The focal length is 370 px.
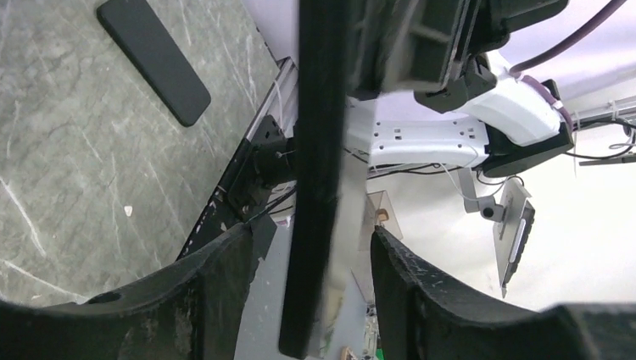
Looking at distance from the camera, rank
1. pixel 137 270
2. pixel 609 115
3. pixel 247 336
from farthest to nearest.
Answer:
pixel 609 115 > pixel 247 336 > pixel 137 270

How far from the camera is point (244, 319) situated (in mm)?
452

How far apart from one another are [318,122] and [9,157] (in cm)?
28.0

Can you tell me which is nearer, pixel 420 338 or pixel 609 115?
pixel 420 338

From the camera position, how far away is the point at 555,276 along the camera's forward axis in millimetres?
949

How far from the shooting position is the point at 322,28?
0.327 ft

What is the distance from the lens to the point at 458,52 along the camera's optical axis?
19.1 cm

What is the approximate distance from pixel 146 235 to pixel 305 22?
32.3 centimetres

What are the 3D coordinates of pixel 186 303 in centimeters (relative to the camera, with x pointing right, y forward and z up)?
(-2.9, 8.0, -2.7)

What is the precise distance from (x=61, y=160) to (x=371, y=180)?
739mm

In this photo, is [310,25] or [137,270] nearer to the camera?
[310,25]

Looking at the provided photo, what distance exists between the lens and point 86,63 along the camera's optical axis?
34.3cm

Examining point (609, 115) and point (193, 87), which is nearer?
point (193, 87)

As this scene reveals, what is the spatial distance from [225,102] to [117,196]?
22.7cm

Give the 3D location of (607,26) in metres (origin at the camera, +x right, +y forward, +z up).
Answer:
(0.502, 0.623, 0.266)

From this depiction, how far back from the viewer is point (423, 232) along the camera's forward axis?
0.99 meters

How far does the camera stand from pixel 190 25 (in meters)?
0.49

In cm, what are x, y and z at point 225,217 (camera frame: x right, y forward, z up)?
(-11.7, 46.9, -4.8)

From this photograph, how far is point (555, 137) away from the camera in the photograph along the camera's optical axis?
42.8 cm

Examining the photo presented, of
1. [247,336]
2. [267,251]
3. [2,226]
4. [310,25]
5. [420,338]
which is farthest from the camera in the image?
[267,251]

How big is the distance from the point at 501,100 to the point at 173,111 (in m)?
0.36

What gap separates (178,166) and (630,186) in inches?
36.08

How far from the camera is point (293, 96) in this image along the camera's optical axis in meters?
0.72
